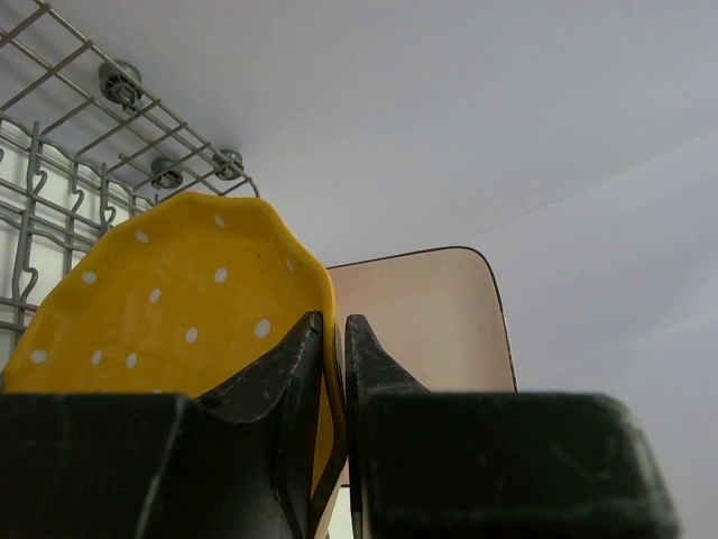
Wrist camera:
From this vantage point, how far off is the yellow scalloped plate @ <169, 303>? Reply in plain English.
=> Estimated at 19.4 centimeters.
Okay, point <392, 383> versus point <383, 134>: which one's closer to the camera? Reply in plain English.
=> Point <392, 383> is in front.
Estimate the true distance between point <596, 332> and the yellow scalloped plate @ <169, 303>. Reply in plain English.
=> It comes to 63.0 centimeters.
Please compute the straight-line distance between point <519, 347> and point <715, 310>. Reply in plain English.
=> Around 25.7 centimeters.
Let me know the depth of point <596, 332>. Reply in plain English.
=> Looks like 63.9 centimeters.
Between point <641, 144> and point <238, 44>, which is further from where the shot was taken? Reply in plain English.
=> Point <641, 144>, I'd say.
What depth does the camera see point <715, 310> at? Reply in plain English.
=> 59.2 centimeters.
